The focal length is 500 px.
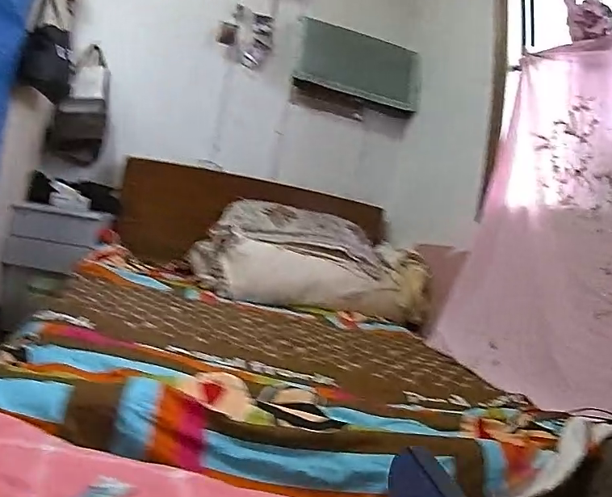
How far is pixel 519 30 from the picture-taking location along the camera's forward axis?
6.292 feet

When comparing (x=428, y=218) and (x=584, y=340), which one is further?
(x=428, y=218)

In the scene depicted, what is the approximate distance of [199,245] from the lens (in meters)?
2.265

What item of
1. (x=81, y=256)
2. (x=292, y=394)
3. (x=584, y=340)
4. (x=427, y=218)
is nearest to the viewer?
(x=292, y=394)

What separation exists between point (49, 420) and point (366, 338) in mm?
1325

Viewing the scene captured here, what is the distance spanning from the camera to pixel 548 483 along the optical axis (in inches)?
28.48

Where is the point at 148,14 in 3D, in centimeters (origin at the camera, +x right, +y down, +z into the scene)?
(-77.4, -131.6, 243.2)

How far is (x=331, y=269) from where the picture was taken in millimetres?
2129

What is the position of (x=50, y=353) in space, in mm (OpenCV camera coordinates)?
(-448, 182, 779)

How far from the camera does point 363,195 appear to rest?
2800mm

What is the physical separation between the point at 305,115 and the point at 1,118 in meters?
1.623

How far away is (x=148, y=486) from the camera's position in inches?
12.07

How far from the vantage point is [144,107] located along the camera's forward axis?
2464 mm

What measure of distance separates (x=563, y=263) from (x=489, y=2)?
4.245ft

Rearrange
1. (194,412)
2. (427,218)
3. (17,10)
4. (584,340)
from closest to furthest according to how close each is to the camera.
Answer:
(194,412)
(584,340)
(17,10)
(427,218)

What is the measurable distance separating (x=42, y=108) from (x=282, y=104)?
1253mm

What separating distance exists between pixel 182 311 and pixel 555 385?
1.192m

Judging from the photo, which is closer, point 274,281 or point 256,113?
point 274,281

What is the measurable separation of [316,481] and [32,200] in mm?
2017

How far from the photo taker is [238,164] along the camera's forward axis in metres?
2.615

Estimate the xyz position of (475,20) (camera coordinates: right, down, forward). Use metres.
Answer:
(0.882, -1.100, 2.152)

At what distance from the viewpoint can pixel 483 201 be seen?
6.475ft

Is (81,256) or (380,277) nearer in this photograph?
(81,256)
